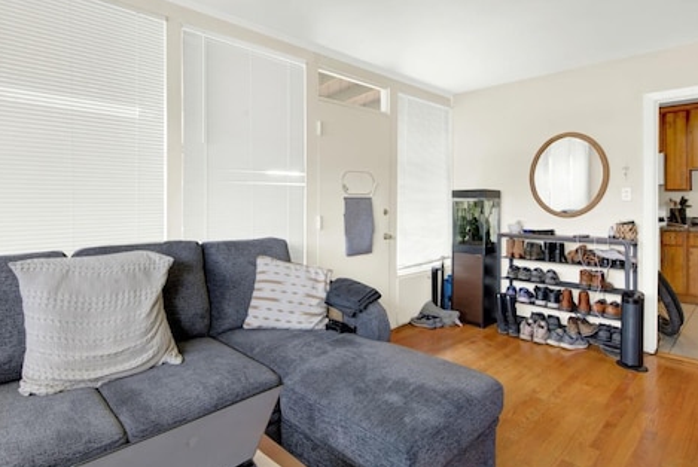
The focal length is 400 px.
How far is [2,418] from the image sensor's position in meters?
1.21

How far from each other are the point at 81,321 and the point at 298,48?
7.71ft

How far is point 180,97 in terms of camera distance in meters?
2.26

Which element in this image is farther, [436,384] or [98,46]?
[98,46]

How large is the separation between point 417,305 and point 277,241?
6.86ft

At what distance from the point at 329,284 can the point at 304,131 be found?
4.07 feet

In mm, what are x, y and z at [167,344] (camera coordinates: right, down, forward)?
(-823, 496, 1729)

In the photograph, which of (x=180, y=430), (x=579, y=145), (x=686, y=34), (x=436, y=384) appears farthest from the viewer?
(x=579, y=145)

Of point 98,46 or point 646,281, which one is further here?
point 646,281

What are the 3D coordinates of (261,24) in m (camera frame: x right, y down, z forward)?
(-0.61, -1.44, 2.59)

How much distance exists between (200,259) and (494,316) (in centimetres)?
311

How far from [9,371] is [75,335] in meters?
0.32

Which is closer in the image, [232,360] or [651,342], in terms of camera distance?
[232,360]

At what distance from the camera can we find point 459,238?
4.29m

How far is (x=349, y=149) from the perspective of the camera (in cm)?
337

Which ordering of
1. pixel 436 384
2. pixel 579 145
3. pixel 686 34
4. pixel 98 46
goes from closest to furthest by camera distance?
1. pixel 436 384
2. pixel 98 46
3. pixel 686 34
4. pixel 579 145

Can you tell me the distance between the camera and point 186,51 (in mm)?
2290

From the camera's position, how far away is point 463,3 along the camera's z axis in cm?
246

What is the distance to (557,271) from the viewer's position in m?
4.02

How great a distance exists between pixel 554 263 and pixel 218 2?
11.7 feet

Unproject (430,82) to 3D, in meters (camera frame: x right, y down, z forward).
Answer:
(0.80, -1.53, 4.06)

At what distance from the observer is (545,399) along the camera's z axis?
2695 mm

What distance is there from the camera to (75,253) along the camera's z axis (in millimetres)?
1772
